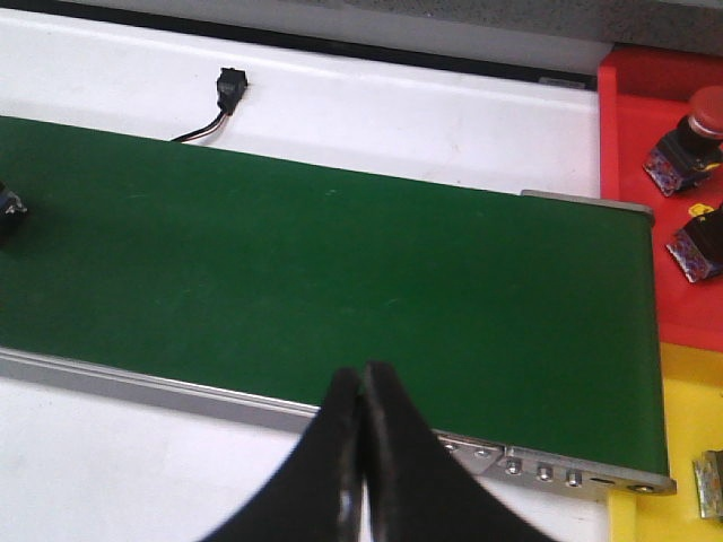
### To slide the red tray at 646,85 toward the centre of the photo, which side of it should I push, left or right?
Right.

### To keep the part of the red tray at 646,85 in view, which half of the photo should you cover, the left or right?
Left.

